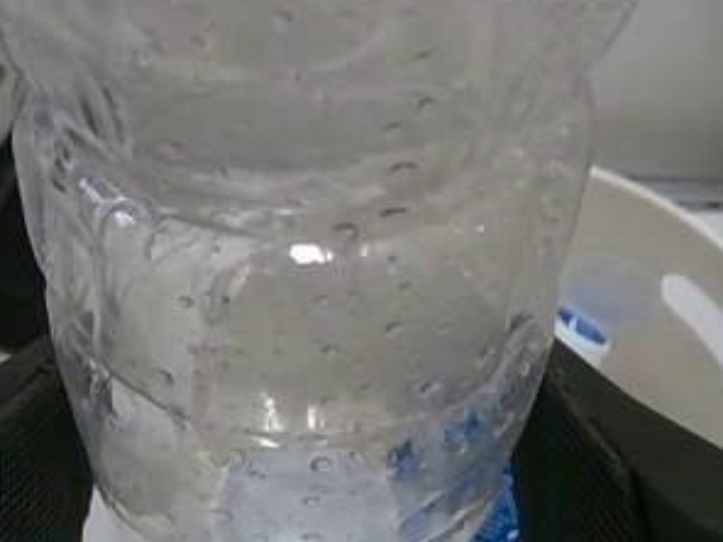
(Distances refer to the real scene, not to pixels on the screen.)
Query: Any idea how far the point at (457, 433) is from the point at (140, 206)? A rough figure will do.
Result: 4 cm
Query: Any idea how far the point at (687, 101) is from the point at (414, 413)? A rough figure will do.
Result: 65 cm
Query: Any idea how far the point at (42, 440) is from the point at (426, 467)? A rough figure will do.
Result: 5 cm
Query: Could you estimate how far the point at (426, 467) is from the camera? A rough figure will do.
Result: 10 cm
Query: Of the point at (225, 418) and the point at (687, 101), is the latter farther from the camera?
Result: yes
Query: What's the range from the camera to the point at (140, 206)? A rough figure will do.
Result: 9 cm
